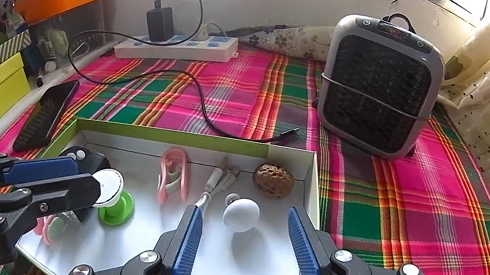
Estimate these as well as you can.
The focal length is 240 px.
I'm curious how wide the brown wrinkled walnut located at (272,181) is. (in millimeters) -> 31
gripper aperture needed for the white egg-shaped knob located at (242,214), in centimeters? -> 2.4
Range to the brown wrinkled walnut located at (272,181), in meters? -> 0.168
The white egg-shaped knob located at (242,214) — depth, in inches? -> 6.0
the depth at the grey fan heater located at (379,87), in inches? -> 7.2
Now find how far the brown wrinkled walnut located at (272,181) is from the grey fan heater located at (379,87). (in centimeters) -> 13.1
